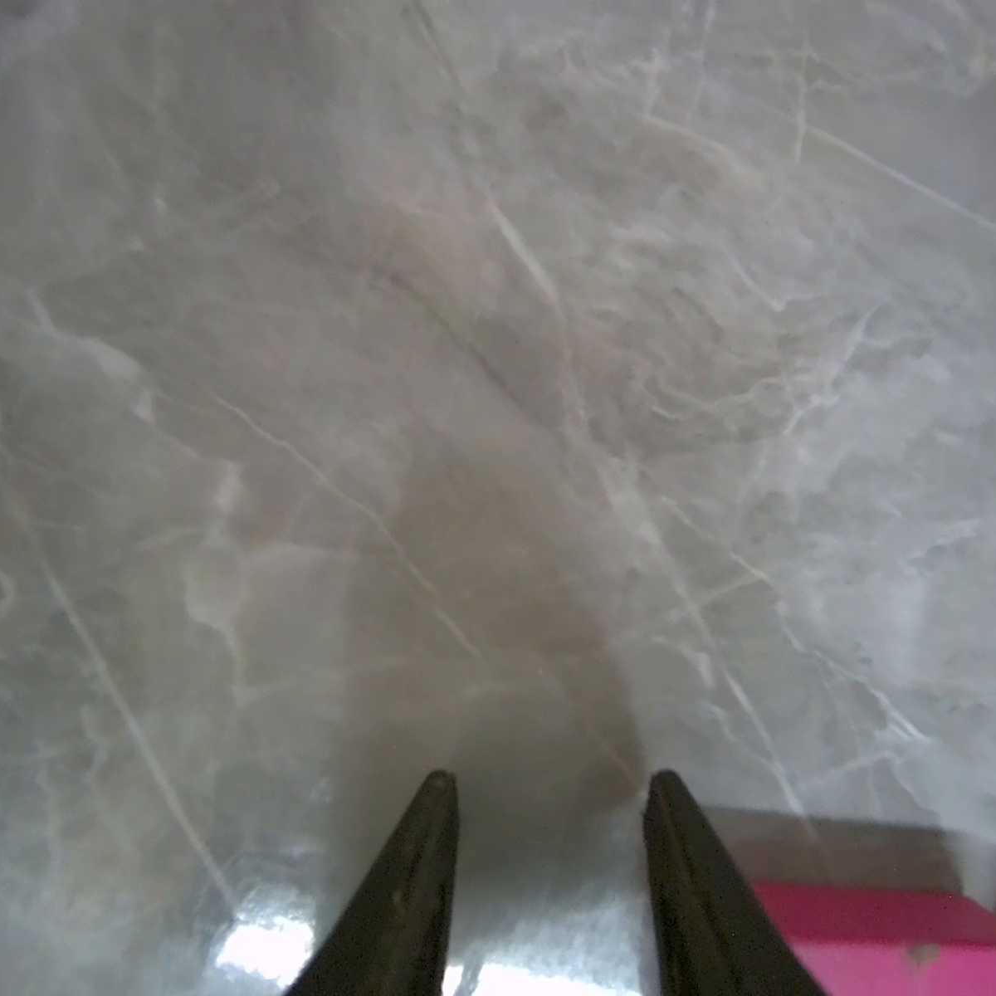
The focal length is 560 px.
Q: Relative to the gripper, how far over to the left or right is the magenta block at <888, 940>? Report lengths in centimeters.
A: It comes to 5.7 centimeters to the right.
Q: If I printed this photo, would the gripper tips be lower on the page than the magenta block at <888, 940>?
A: No.
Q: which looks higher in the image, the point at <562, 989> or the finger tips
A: The finger tips are higher in the image.
